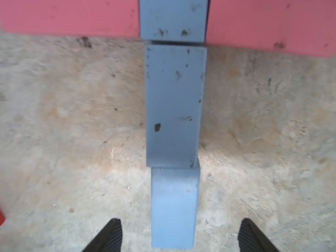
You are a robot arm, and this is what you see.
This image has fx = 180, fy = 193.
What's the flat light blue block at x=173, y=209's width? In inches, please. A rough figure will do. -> About 1 in
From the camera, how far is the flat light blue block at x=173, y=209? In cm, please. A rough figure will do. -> About 11 cm
